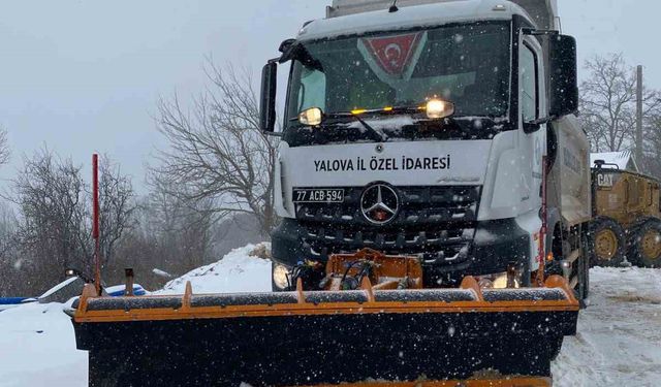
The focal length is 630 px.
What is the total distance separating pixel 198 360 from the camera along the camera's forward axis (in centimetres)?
319

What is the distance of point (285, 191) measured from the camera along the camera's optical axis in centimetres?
502

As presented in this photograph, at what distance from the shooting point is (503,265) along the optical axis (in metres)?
4.19

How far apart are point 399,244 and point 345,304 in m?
1.28

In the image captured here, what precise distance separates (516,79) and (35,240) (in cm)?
2241

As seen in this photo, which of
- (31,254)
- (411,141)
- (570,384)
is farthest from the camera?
(31,254)

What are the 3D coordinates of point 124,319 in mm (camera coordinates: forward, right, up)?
(3057, -997, -610)

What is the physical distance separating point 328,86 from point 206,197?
67.6ft

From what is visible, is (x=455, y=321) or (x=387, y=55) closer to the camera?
(x=455, y=321)

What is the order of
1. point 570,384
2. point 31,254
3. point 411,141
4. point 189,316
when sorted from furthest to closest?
point 31,254 > point 570,384 > point 411,141 > point 189,316

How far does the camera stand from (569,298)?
10.4 feet

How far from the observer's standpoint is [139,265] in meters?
28.2

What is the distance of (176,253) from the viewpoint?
106 feet

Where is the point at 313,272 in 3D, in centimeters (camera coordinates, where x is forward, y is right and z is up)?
(465, -13, -59)

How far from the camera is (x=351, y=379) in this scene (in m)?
3.27

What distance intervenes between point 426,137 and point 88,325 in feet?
8.15

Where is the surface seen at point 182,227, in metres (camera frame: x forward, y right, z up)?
(27.11, -6.36, -1.46)

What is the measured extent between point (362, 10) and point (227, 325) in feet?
13.0

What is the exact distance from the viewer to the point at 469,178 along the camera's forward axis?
4.26 meters

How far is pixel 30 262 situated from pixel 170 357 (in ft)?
75.1

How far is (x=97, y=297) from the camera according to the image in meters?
3.18

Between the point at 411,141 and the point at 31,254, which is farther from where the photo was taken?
the point at 31,254

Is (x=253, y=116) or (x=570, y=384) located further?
(x=253, y=116)
